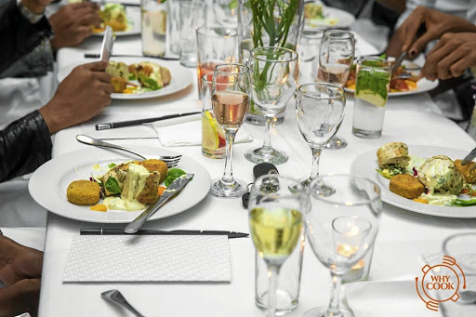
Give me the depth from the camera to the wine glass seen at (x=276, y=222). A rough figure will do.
106 cm
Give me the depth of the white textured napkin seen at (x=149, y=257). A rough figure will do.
127 cm
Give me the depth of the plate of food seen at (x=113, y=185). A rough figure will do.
140 cm
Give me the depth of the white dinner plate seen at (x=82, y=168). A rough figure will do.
150 cm
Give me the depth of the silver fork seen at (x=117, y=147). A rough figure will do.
157 cm
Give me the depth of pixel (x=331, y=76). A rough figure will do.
172 cm
